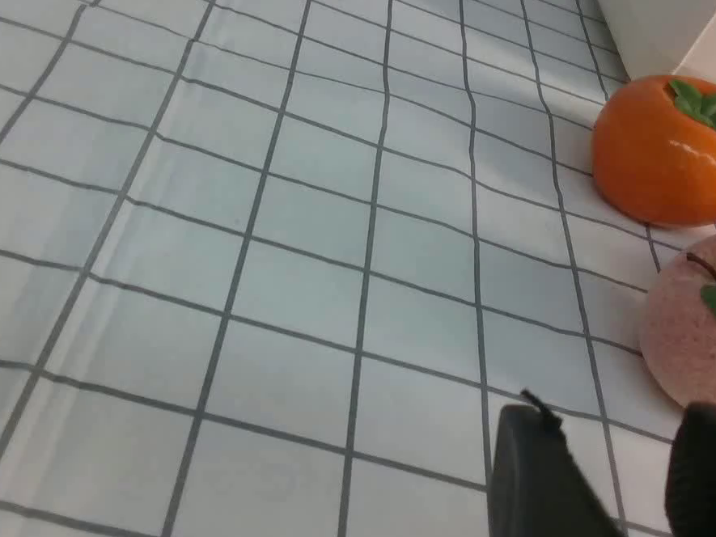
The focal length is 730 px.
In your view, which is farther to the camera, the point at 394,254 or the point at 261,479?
the point at 394,254

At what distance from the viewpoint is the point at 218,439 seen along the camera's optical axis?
0.215 metres

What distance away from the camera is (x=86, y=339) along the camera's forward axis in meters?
0.221

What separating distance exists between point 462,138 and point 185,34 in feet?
0.494

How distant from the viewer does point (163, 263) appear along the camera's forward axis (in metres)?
0.253

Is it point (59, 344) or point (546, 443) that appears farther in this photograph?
point (59, 344)

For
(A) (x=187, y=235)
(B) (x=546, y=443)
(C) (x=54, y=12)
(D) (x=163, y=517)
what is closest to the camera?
(B) (x=546, y=443)

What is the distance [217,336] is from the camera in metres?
0.241

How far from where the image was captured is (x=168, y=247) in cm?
26.0

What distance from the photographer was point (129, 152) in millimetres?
286

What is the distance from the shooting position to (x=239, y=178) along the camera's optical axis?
300mm

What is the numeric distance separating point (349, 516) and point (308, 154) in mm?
170

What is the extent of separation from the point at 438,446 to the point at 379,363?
36mm

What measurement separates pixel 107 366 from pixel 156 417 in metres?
0.022

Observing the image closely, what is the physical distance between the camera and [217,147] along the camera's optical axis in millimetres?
308

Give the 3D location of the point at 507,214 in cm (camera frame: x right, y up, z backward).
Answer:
(7.2, 2.6, -35.7)

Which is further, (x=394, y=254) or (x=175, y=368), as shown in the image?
(x=394, y=254)

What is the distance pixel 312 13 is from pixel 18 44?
0.176 metres

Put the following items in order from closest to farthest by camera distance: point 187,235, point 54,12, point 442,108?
point 187,235 < point 54,12 < point 442,108

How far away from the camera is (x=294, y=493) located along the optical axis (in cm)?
21.3

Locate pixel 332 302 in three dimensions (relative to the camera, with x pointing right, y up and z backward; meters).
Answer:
(-0.009, -0.013, -0.272)

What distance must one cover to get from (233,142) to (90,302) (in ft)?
0.363

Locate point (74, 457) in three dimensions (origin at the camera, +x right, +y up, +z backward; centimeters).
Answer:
(-7.6, -5.1, -19.5)
